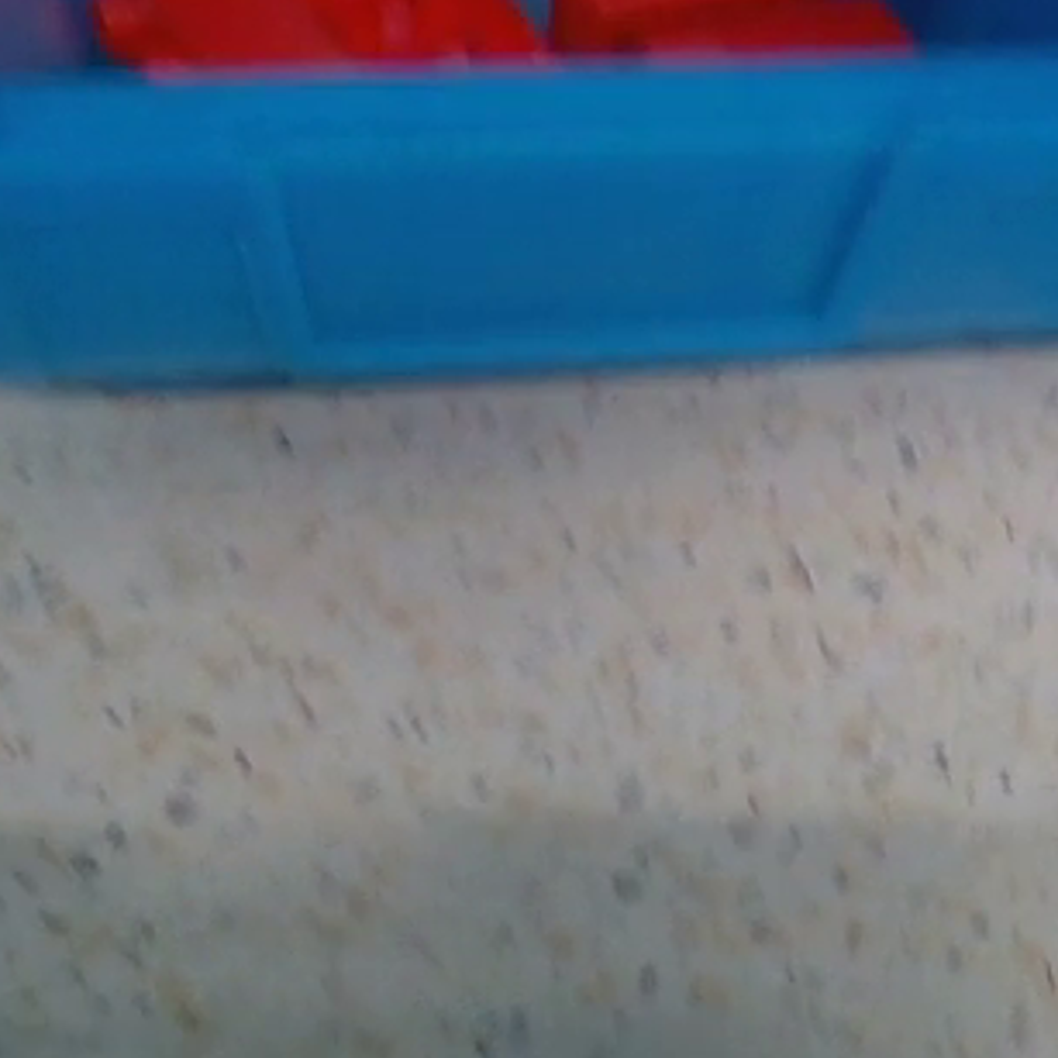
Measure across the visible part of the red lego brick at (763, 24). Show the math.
Actual span ~ 3.1 cm
Edge pixels: (684, 24), (901, 24)
Span in pixels = 901 - 684 = 217 px
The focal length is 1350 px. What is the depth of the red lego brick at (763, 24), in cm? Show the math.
Depth = focal length * actual span / span in pixels = 1350 * 3.1 / 217 = 19.3 cm
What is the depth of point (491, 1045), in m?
0.144
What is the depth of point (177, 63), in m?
0.188
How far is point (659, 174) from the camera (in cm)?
15.0
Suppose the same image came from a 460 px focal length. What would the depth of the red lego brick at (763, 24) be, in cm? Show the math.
Depth = focal length * actual span / span in pixels = 460 * 3.1 / 217 = 6.6 cm
